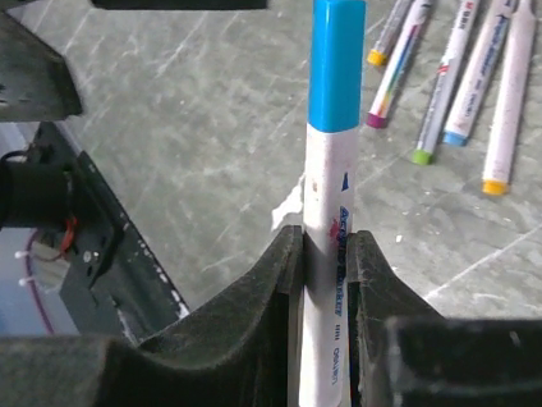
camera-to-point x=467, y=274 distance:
285 millimeters
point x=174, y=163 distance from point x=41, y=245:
218 millimeters
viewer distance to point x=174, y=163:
475 millimeters
